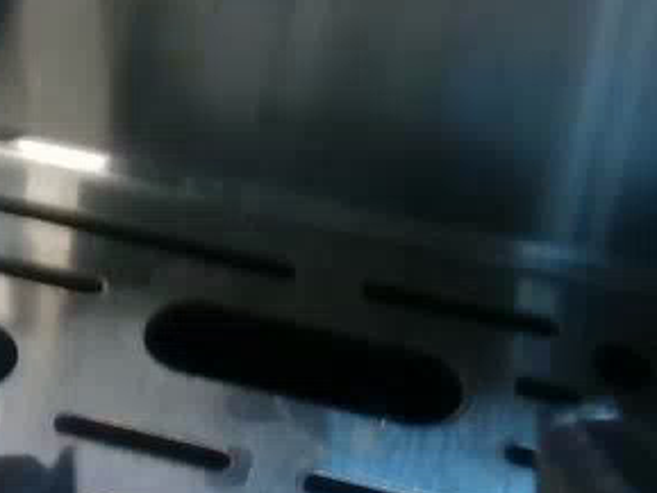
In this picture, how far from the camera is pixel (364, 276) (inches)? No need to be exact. around 10in
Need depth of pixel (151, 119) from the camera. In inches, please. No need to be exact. around 10in
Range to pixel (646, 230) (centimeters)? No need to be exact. around 26cm
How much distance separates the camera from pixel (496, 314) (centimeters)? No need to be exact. around 25cm
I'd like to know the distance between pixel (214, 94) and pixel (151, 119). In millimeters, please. around 15mm
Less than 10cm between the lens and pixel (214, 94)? no
